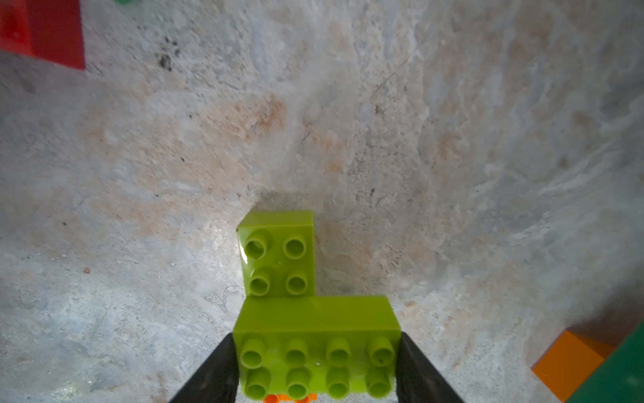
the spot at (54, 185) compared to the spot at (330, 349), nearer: the spot at (330, 349)
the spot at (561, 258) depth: 119 millimeters
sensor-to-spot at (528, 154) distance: 105 millimeters
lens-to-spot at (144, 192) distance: 109 millimeters
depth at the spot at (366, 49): 93 millimeters
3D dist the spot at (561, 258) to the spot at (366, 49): 142 millimeters
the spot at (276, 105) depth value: 99 millimeters
